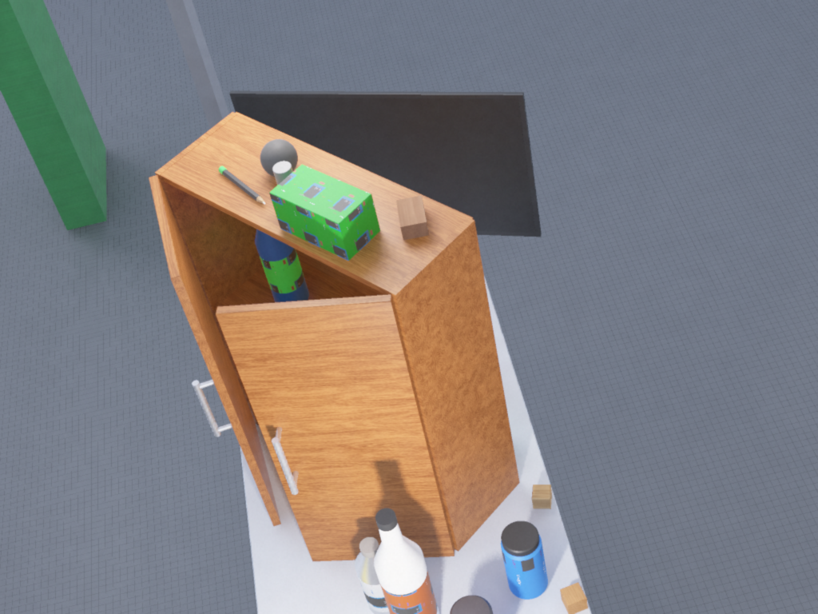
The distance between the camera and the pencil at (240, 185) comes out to 6.4 feet.
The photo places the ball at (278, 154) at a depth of 6.3 feet.
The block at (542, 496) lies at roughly 7.2 feet from the camera.
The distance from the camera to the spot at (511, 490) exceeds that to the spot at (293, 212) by 1.4 feet.
